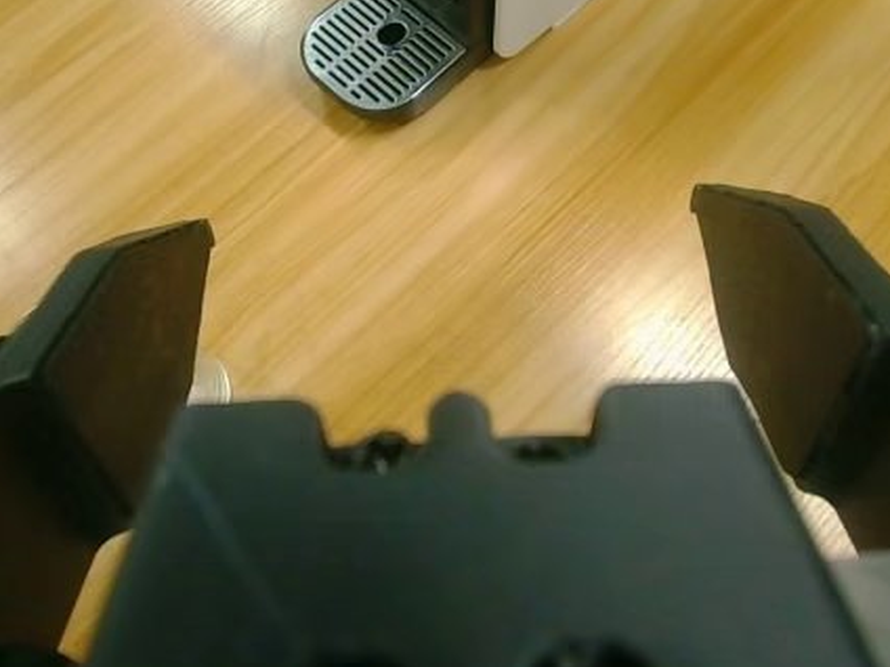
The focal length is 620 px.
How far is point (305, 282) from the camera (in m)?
0.344
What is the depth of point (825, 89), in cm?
37.9
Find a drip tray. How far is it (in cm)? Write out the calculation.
Pixel: (376, 53)
Edges: (328, 11), (433, 101)
Apparent size = sqrt((433 - 328)**2 + (101 - 11)**2) = 138 px
Actual size ~ 8.6 cm
Depth = focal length * actual size / apparent size = 620 * 8.6 / 138 = 38.6 cm
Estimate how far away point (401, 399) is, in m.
0.321
